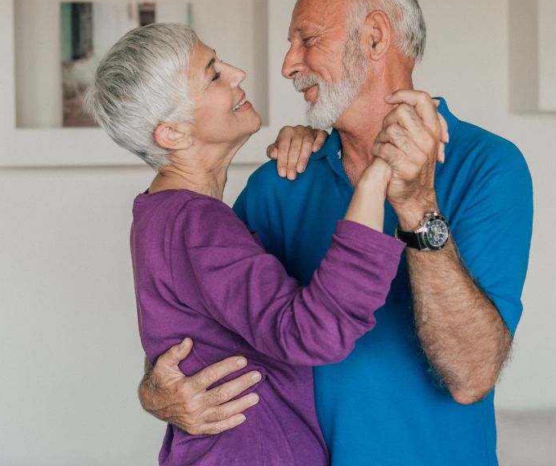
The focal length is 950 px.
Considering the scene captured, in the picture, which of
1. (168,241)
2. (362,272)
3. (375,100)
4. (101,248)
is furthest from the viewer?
(101,248)

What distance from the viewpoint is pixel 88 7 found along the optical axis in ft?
9.49

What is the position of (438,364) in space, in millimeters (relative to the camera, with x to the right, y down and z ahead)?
(238, 195, 1409)

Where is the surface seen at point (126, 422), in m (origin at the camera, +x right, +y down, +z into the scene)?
(-0.47, 0.59, 2.95)

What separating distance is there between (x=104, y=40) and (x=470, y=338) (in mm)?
1865

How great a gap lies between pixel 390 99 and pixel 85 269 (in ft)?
5.85

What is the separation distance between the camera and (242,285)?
1.31m

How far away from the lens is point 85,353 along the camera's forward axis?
2.91 m

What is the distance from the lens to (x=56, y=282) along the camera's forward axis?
2.87 metres

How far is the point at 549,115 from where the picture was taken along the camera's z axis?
3161 mm

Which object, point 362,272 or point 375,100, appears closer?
point 362,272

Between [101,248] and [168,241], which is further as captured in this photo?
[101,248]

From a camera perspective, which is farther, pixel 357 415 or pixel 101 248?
pixel 101 248

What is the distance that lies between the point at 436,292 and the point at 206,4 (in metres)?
1.87

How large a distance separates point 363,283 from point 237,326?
225 mm

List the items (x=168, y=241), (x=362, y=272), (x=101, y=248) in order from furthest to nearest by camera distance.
(x=101, y=248) > (x=168, y=241) > (x=362, y=272)

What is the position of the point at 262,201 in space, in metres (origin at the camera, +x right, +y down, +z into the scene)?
(-0.03, -0.06, 1.85)

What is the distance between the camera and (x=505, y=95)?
10.3ft

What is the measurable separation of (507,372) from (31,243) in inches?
63.7

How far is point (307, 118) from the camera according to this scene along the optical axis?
1760 mm

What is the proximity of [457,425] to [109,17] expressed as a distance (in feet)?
6.10

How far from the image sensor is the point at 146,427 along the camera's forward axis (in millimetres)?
2957

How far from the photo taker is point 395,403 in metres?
1.53
